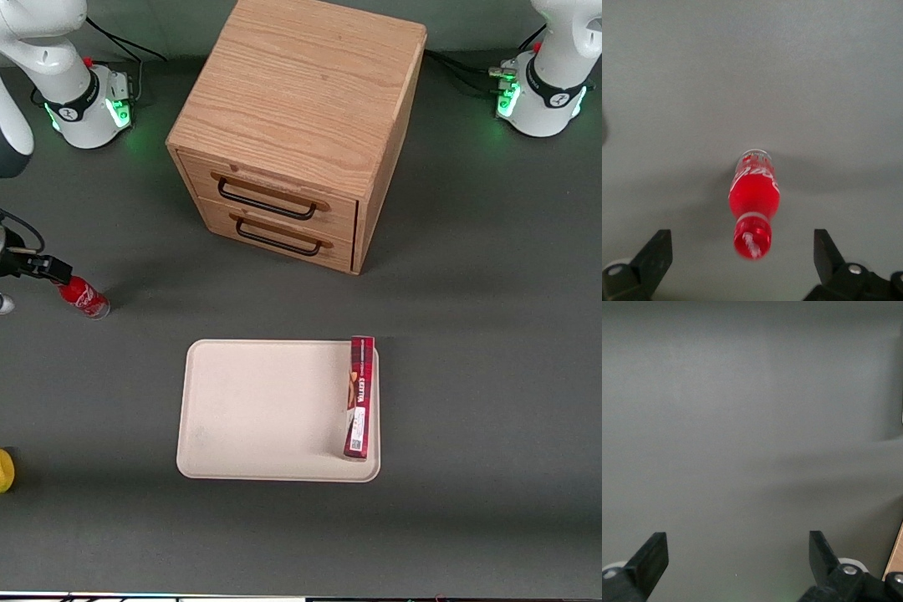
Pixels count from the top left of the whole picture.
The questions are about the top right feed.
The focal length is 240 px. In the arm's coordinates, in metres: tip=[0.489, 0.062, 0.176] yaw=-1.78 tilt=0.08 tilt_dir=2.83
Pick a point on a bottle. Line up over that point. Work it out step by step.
Bottle: at (754, 194)
Going straight down, the gripper lands at: (741, 220)
Error right in the image ≈ 0.008 m
Error up in the image ≈ 0.004 m
Image right, in the arm's axes = (cos(yaw), sin(yaw)) = (cos(-1.78), sin(-1.78)) = (-0.208, -0.978)
Image up, in the arm's axes = (-sin(yaw), cos(yaw)) = (0.978, -0.208)
Move = error right × image right + error up × image up = 0.008 × (-0.208, -0.978) + 0.004 × (0.978, -0.208) = (0.002, -0.009) m
Target = tip + move = (0.489, 0.062) + (0.002, -0.009) = (0.491, 0.053) m
Distance to move = √(0.002² + (-0.009)²) = 0.009 m
Already lined up (within 0.02 m)? 0.009 < 0.02, so yes
